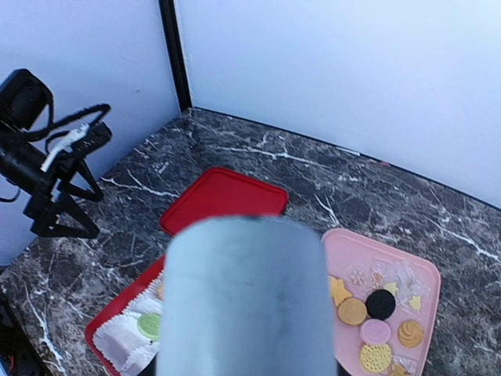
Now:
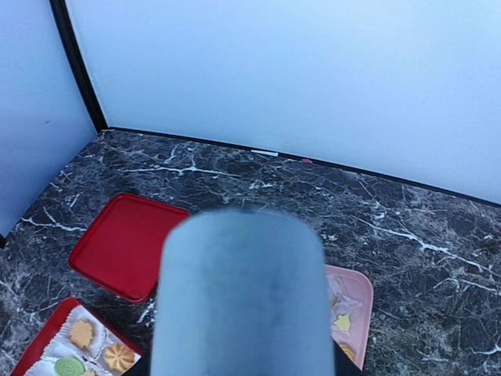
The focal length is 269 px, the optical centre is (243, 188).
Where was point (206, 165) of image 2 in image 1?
[297, 154]
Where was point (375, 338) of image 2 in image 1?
[439, 320]
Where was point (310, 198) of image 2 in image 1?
[390, 196]
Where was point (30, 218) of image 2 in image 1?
[111, 179]
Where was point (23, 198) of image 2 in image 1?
[103, 159]
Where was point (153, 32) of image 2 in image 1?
[261, 24]
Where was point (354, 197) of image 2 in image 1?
[425, 200]
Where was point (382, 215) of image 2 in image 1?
[447, 219]
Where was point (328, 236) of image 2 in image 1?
[404, 230]
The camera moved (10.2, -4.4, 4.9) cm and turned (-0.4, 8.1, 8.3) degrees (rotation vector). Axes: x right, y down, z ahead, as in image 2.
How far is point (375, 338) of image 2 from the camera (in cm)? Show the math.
Match in image 1: (439, 320)
Lens distortion: too large to triangulate
Depth by eye ≈ 29.5 cm
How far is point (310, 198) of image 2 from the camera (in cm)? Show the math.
Match in image 1: (390, 196)
Lens distortion: too large to triangulate
Depth by eye ≈ 47.7 cm
